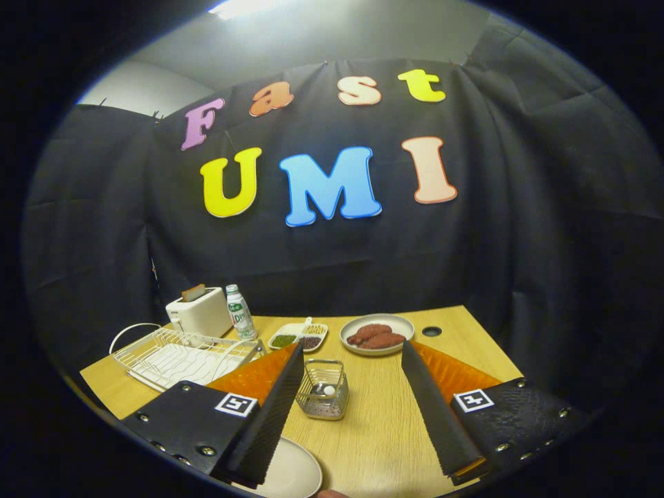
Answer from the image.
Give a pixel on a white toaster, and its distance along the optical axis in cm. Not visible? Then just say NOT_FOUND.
199,312, 54.7 cm
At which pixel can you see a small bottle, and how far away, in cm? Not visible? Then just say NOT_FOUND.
239,311, 59.0 cm
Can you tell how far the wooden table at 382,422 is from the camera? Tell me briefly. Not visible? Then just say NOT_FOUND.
Estimated at 25.1 cm.
